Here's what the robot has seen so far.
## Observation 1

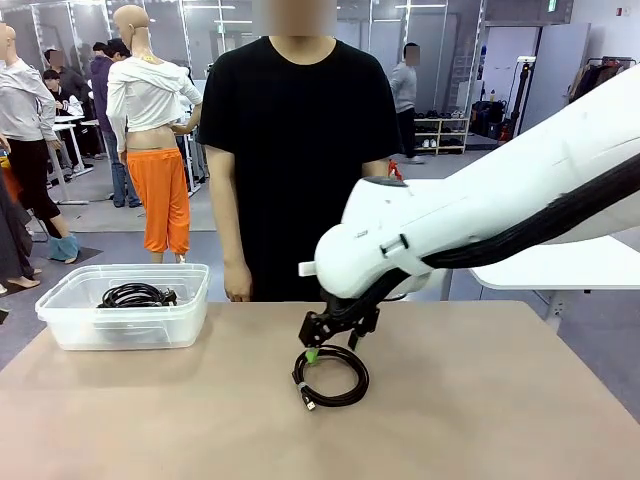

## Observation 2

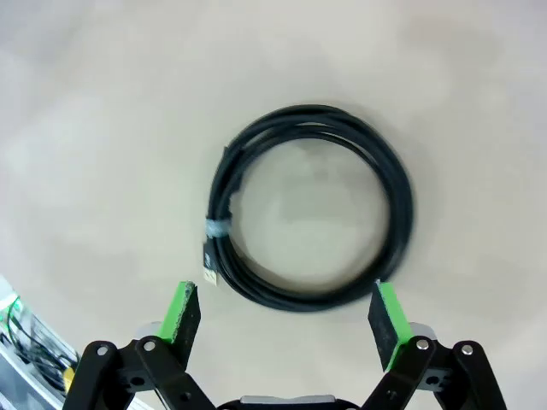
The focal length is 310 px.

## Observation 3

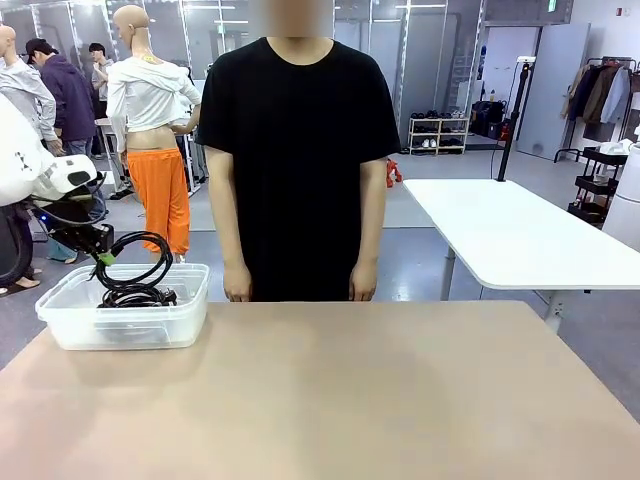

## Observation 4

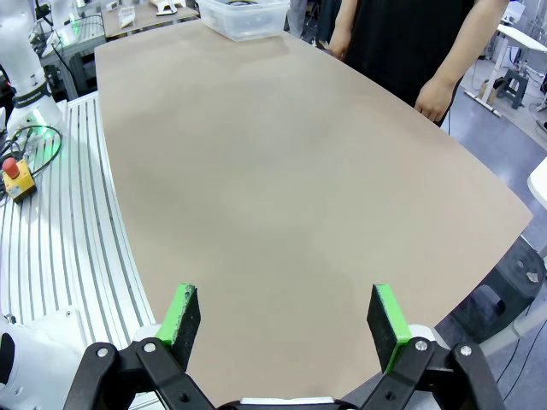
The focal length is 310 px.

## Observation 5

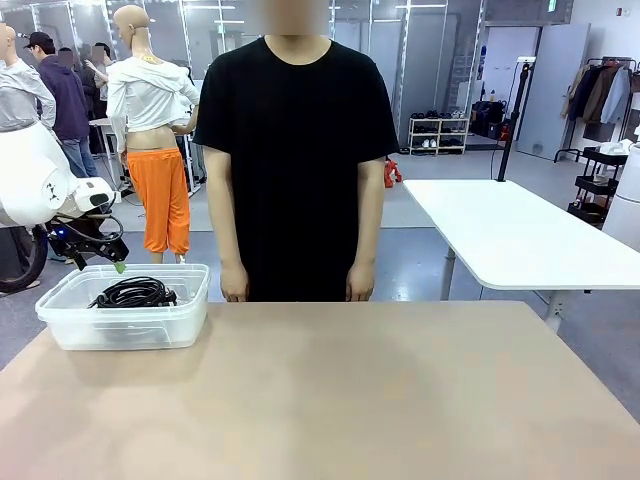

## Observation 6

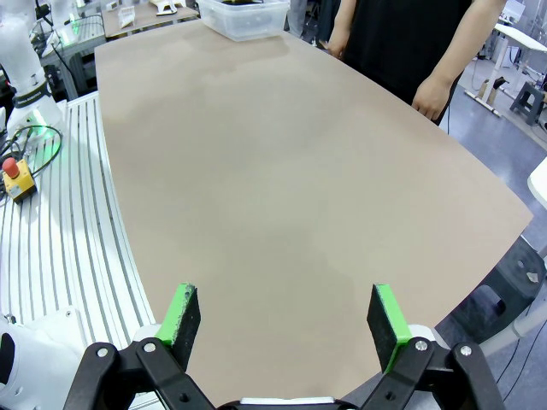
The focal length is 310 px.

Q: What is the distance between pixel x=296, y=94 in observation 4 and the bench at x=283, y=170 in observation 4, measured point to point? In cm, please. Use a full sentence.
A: Pixel x=296, y=94 in observation 4 and the bench at x=283, y=170 in observation 4 are 23.8 cm apart.
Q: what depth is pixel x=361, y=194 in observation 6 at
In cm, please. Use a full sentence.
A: From where the picture was taken, pixel x=361, y=194 in observation 6 is about 42.8 cm away.
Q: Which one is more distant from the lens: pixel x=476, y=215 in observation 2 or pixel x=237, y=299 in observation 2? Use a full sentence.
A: Seen from the camera, of pixel x=476, y=215 in observation 2 and pixel x=237, y=299 in observation 2 the further one is pixel x=237, y=299 in observation 2.
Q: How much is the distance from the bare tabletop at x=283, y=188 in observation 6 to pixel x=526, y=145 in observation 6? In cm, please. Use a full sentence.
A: The 3D distance between the bare tabletop at x=283, y=188 in observation 6 and pixel x=526, y=145 in observation 6 comes to 300.2 cm.
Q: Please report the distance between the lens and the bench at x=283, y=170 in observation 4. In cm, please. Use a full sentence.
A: The camera is separated from the bench at x=283, y=170 in observation 4 by 45.3 cm.
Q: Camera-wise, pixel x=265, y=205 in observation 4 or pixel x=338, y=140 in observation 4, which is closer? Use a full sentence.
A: Of pixel x=265, y=205 in observation 4 and pixel x=338, y=140 in observation 4, the camera is closer to pixel x=265, y=205 in observation 4.
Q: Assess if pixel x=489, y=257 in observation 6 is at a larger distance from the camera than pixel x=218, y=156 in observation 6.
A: No.
